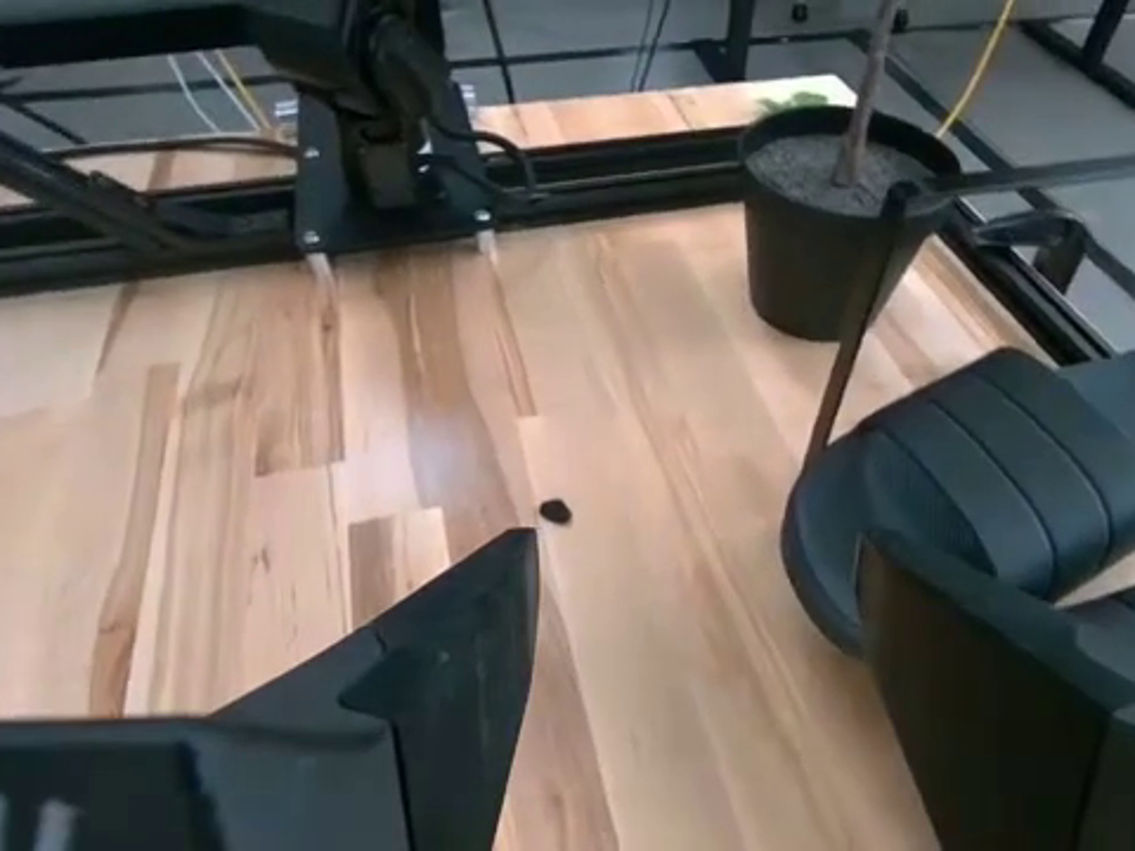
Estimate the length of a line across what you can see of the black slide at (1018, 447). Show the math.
True size ≈ 8.8 cm
Edges: (976, 363), (1084, 579)
Size in the image = √((1084 - 976)² + (579 - 363)²) = 241 px
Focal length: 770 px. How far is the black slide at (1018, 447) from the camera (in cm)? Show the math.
Depth = focal length × true size / size in the image = 770 × 8.8 / 241 = 28.1 cm
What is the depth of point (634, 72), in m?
2.593
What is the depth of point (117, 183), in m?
0.438
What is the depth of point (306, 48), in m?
0.398
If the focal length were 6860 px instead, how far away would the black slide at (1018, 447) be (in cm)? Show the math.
Depth = focal length × true size / size in the image = 6860 × 8.8 / 241 = 250.5 cm
